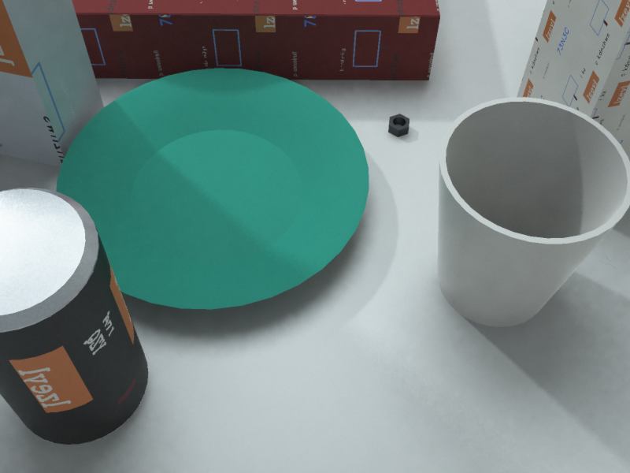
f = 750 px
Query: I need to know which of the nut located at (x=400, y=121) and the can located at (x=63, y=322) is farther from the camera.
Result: Looks like the nut.
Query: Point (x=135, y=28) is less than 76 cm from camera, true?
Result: Yep.
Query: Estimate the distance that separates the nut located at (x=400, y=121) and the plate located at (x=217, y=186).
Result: It comes to 12.8 cm.
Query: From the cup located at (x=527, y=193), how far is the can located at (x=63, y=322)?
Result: roughly 25.1 cm
